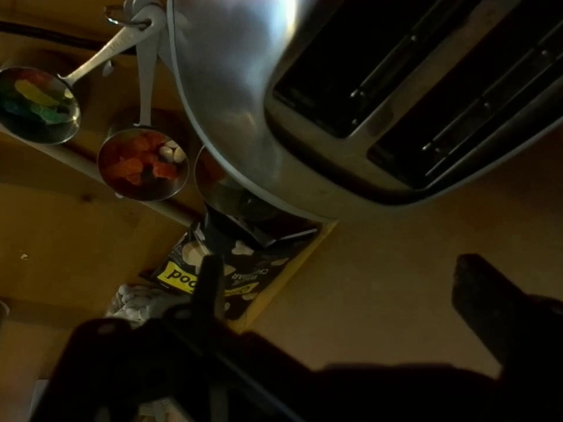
> The point at (423, 289) is less than 0.2 m from camera, true?
A) Yes
B) No
B) No
> Which is nearest the camera out of the point at (98, 19) and the point at (232, 274)?
A) the point at (98, 19)
B) the point at (232, 274)
A) the point at (98, 19)
> From the point at (98, 19), how far is the point at (232, 274)?
A) 0.116 m
B) 0.509 m
C) 0.056 m
D) 0.244 m
D) 0.244 m
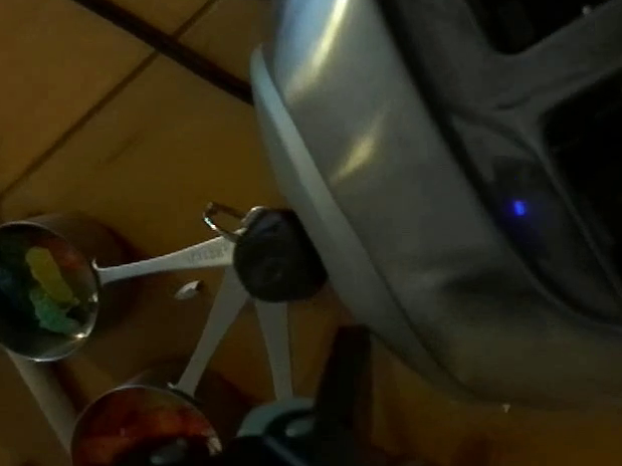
> The point at (51, 230) is less than 0.24 m from camera, true?
A) Yes
B) No
B) No
> Which is nearest the camera out of the point at (4, 392) and the point at (244, 187)?
A) the point at (4, 392)
B) the point at (244, 187)
B) the point at (244, 187)
> From the point at (220, 158), how far is the point at (4, 392)?
A) 0.113 m
B) 0.078 m
C) 0.054 m
D) 0.164 m
D) 0.164 m
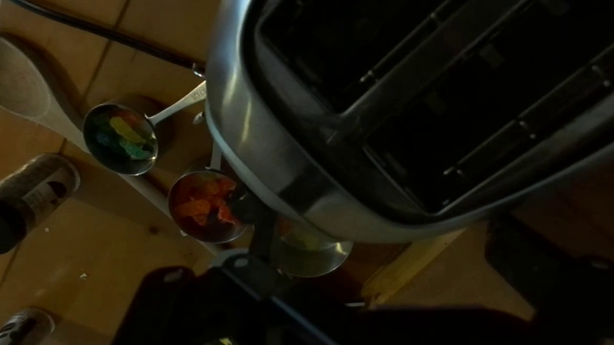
> The point at (55, 237) is less than 0.7 m from camera, true?
A) No
B) Yes
B) Yes
> Which is nearest the camera out of the point at (132, 35) and the point at (118, 302)?
A) the point at (132, 35)
B) the point at (118, 302)
A) the point at (132, 35)
> From the point at (467, 280), how far is the point at (40, 220)?
A) 0.363 m
B) 0.213 m
A) 0.363 m
